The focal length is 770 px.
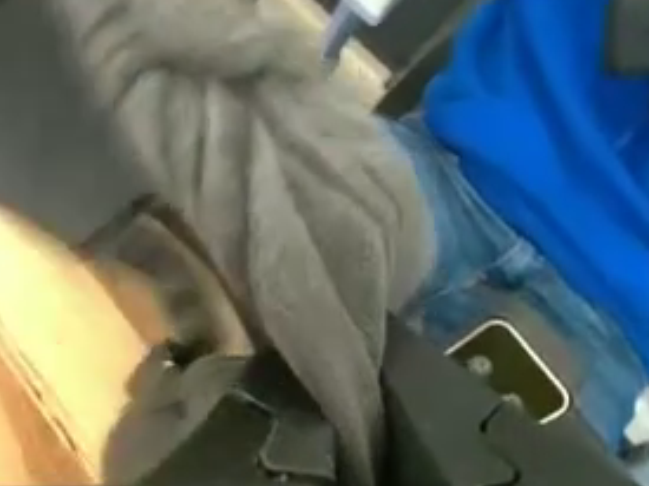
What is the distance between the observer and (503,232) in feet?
2.46

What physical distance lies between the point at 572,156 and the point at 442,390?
0.71 metres

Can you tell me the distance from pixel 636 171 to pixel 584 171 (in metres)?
0.05

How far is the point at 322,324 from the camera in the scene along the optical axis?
88 mm

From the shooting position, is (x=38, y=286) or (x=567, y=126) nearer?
(x=38, y=286)

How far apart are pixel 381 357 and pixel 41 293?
7.24 inches

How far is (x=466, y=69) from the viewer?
0.84 meters

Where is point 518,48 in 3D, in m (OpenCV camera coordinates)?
(0.197, -0.200, 0.784)

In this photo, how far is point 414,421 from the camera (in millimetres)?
72

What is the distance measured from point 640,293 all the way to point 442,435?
73.0cm

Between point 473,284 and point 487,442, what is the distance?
2.206 ft

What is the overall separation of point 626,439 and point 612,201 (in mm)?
308

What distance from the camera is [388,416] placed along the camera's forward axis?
78mm

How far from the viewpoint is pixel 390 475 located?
3.08 inches

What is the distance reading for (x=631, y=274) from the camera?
73.6 centimetres

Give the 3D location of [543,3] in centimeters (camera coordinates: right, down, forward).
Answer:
(21.2, -23.2, 73.9)

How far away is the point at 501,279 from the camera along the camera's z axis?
735mm

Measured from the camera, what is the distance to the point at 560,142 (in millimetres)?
746

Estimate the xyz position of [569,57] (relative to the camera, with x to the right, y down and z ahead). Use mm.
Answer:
(235, -178, 735)
